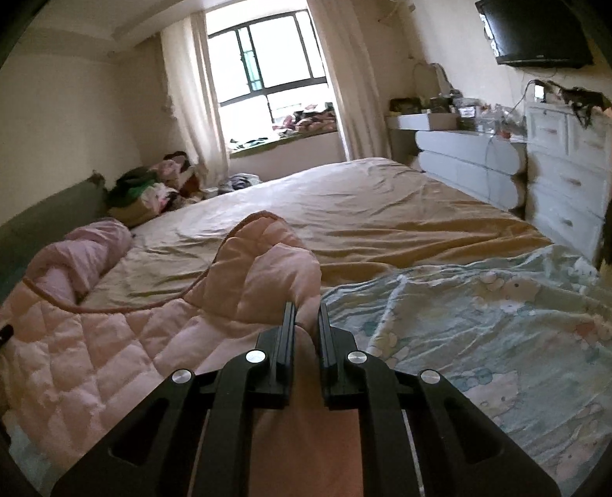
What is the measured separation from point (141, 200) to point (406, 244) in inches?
72.36

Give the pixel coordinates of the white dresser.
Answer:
[565, 189]

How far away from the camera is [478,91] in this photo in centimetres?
112.8

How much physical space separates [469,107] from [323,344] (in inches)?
79.67

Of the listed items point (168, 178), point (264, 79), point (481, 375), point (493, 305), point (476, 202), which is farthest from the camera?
point (264, 79)

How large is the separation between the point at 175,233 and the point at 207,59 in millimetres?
2051

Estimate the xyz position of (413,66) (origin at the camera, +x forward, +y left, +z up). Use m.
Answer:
(1.825, -1.154, 1.971)

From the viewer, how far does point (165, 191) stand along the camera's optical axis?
1.702m

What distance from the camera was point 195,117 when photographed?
1.990 metres

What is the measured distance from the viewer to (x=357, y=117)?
214.5 cm

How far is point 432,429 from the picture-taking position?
0.134ft

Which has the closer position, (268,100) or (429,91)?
(429,91)

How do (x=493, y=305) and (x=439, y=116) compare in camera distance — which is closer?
(x=493, y=305)

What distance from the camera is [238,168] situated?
8.045 ft

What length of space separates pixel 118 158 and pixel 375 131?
2803 millimetres

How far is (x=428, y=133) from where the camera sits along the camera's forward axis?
5.077ft

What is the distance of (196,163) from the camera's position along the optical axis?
2175mm

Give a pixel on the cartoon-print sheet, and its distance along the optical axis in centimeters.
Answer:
[482, 326], 23.9 centimeters

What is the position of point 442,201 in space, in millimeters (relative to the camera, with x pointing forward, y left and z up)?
(585, -384, 133)
